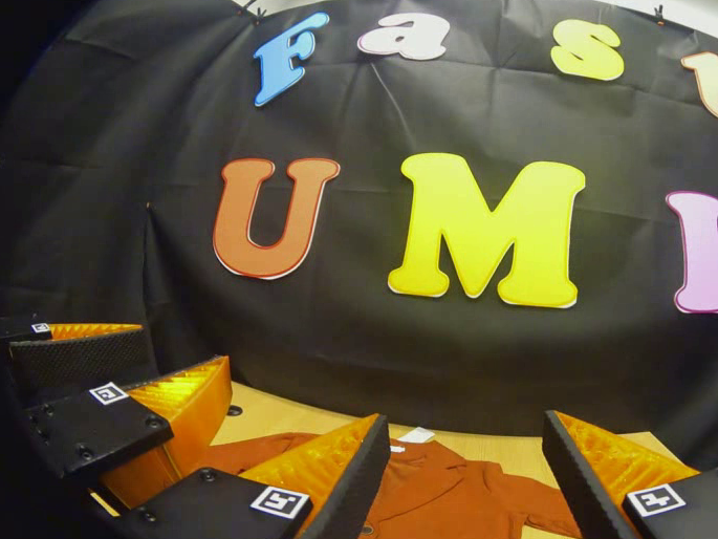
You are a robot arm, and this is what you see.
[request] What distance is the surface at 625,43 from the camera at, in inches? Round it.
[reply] 21
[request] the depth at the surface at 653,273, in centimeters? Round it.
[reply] 47
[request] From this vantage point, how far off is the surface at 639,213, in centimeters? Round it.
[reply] 50
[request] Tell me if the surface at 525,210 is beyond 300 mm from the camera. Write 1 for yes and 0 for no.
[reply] 1
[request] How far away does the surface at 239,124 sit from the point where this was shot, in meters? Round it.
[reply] 0.77
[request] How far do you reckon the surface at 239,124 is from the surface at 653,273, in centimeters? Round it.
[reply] 104
